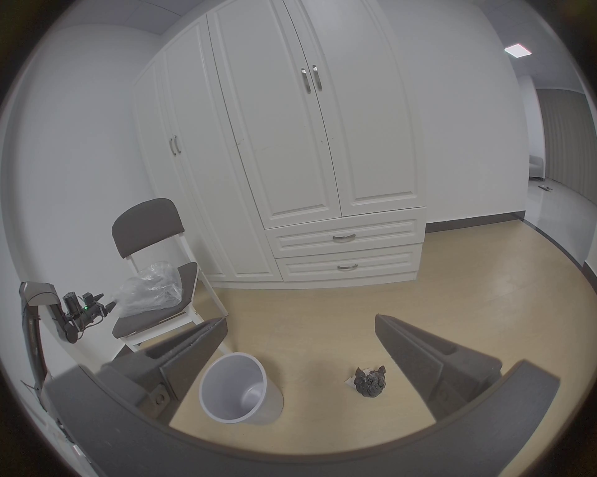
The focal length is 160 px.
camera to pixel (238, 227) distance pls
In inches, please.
34.2 in from the camera.
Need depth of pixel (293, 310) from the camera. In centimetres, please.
Its depth is about 86.7 cm.
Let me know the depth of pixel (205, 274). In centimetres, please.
Pixel (205, 274) sits about 117.1 cm away.
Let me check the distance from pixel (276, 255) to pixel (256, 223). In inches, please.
I'd say 8.2 in.
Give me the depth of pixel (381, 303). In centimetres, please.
74.7 cm from the camera.
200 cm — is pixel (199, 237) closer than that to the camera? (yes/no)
yes
